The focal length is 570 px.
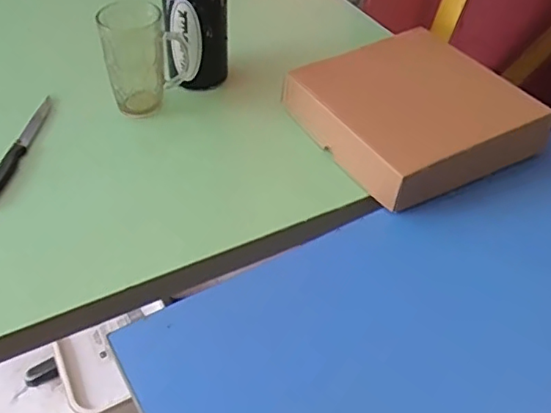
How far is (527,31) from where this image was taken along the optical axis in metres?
1.345

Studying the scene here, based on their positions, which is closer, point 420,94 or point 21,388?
point 420,94

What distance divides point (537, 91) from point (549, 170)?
0.741 metres

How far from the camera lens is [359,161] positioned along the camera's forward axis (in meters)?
0.695

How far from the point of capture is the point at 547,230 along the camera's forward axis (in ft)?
2.118

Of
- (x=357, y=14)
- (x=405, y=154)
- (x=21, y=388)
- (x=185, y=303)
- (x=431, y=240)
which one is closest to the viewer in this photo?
(x=185, y=303)

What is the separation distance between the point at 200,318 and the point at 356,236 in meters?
0.188

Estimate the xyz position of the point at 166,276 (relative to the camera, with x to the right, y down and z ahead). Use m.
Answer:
(-0.109, 0.070, 0.561)

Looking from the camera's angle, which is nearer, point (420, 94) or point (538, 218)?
point (538, 218)

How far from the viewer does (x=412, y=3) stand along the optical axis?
104.1cm

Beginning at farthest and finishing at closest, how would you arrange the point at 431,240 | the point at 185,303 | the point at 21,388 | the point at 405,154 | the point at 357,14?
the point at 21,388, the point at 357,14, the point at 405,154, the point at 431,240, the point at 185,303

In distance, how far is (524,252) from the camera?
0.639 metres

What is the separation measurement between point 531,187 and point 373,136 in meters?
0.184

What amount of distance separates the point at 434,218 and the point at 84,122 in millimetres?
431

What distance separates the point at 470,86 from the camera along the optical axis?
715mm

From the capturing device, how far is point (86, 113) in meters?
0.709

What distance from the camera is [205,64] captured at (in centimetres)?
74.4

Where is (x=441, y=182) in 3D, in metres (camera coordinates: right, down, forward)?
(0.175, -0.026, 0.628)

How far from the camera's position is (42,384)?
121.4 centimetres

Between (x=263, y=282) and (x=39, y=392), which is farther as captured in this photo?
(x=39, y=392)

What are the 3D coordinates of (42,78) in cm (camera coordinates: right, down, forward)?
(-45.1, -24.9, 108.1)

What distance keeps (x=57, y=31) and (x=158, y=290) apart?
756 millimetres
